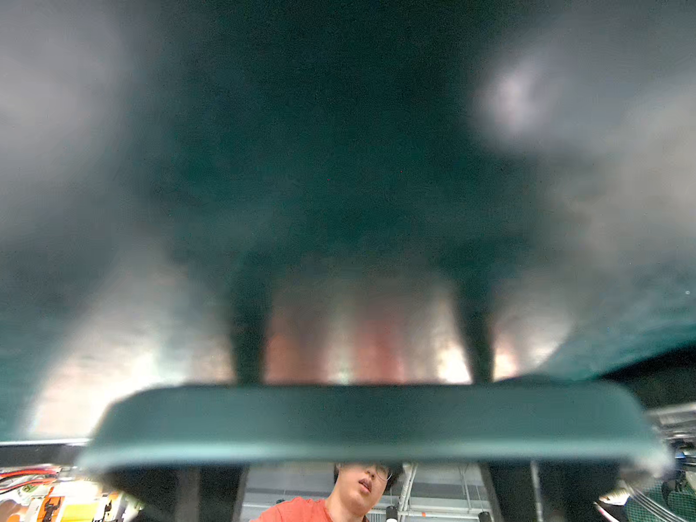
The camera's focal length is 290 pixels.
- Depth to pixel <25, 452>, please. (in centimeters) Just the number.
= 18.3
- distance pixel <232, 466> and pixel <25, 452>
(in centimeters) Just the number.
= 19.8
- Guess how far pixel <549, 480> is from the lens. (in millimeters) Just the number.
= 60
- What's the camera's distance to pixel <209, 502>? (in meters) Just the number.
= 0.068
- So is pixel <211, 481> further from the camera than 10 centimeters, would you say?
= No.
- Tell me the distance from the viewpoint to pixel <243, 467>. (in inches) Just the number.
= 3.3
